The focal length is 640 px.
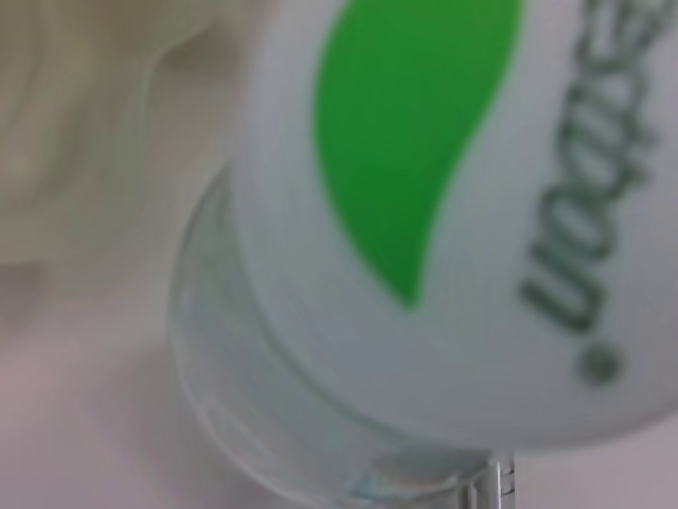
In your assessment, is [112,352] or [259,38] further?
[259,38]

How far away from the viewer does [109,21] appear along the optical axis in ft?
0.73

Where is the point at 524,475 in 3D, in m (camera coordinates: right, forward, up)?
(0.062, 0.208, -0.070)

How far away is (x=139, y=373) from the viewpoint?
20.5cm

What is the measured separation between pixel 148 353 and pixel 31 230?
0.06 metres

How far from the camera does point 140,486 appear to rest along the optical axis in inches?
7.80

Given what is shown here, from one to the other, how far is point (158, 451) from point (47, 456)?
0.03 metres

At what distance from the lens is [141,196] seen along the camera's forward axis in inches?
8.52

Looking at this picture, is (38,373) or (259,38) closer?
(38,373)

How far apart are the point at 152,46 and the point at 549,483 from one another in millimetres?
197

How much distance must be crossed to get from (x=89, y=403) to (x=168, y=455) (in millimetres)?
30

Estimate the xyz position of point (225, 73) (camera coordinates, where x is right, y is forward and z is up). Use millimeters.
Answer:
(-38, 229, 65)

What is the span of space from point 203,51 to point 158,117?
1.15 inches

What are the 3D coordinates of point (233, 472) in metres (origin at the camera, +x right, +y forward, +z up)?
(-0.030, 0.201, -0.067)

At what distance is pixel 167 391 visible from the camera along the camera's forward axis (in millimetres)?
205

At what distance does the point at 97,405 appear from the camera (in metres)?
0.20

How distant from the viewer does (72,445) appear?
0.20 metres

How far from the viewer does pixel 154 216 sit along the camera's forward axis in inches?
8.49

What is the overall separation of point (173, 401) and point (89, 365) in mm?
29

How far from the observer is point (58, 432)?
0.655 feet
